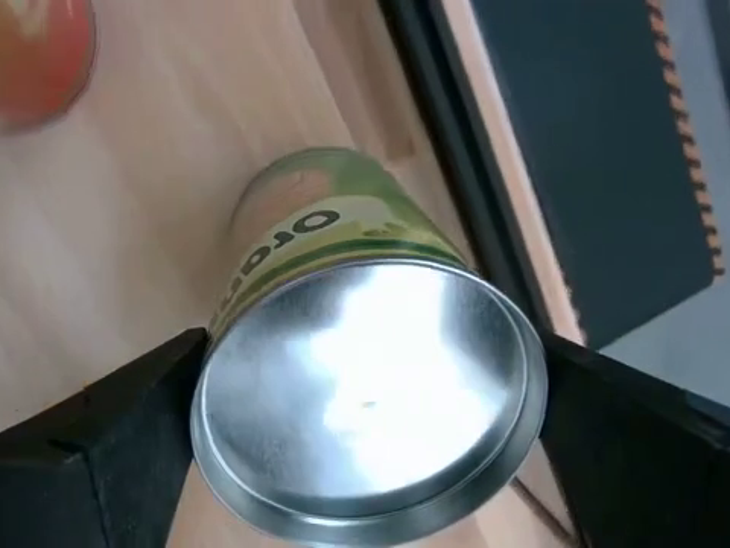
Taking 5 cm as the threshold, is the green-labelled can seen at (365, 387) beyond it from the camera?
yep

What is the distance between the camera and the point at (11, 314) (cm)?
about 17.2 cm

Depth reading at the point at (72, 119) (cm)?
about 16.5 cm

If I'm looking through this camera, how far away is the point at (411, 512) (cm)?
about 10.9 cm

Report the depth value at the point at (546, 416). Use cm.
about 9.9 cm

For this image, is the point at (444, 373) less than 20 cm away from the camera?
yep

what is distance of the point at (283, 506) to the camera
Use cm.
about 10.4 cm

